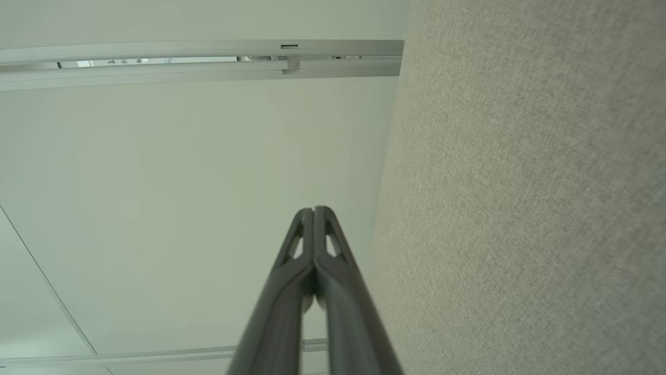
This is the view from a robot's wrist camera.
- Please report the distance between the lens and the spot at pixel (483, 34). A rough figure will do. Tell me briefly.
- It's 20 centimeters away.
- How far does the camera sit from the spot at pixel (543, 64)? A rough figure will do. Tell me briefly.
- The depth is 15 centimeters.
- What's the front-to-back distance from the spot at pixel (554, 191) to the spot at pixel (315, 73), relative to the camera? A rough figure will do. Tell me briefly.
- Around 50 centimeters, I think.
- What distance is the spot at pixel (623, 259) from the camera at? A rough figure will do. Tell me briefly.
- Roughly 12 centimeters.
